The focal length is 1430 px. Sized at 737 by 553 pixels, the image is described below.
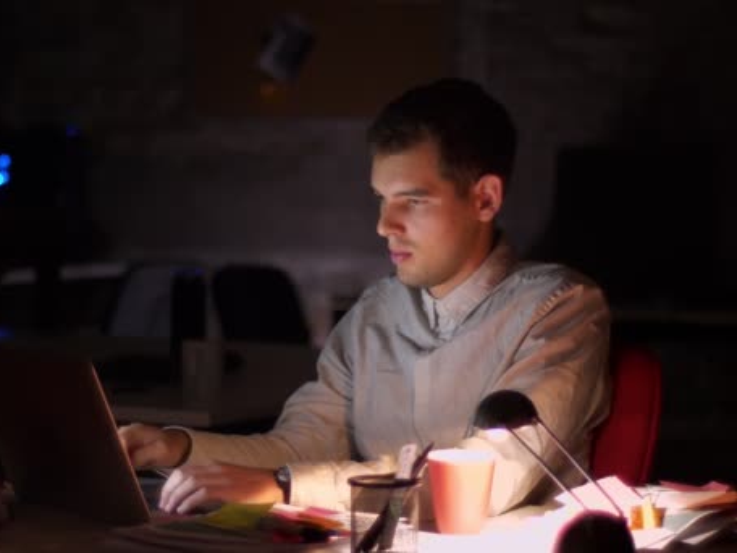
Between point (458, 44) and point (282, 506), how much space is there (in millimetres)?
4699

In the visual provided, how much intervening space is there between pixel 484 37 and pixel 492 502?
4.64 m

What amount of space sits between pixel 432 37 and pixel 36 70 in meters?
2.00

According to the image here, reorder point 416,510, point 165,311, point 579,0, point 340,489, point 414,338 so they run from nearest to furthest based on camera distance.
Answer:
point 416,510, point 340,489, point 414,338, point 165,311, point 579,0

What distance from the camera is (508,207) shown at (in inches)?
256

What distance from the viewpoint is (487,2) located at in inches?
257

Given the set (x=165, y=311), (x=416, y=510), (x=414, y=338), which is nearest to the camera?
(x=416, y=510)

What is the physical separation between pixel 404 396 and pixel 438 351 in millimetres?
118

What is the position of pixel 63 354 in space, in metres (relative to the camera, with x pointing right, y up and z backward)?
(-0.42, -0.11, -1.95)

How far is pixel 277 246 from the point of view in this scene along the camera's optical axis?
6.83m

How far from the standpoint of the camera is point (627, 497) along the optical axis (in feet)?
6.68

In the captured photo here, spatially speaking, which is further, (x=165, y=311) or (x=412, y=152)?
(x=165, y=311)

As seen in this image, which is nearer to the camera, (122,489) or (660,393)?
(122,489)

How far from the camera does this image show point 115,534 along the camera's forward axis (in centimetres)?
191

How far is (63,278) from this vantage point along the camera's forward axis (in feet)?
22.3

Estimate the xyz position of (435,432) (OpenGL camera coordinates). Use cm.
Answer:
(12, -28, -258)

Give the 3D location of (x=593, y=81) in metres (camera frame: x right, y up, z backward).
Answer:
(1.01, 0.87, -6.44)

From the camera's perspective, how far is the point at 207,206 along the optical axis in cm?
691

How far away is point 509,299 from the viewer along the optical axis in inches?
99.1

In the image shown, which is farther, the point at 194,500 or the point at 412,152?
the point at 412,152

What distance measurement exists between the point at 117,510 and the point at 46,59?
534cm

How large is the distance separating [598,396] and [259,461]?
590mm

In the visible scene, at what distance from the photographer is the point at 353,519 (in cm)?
180
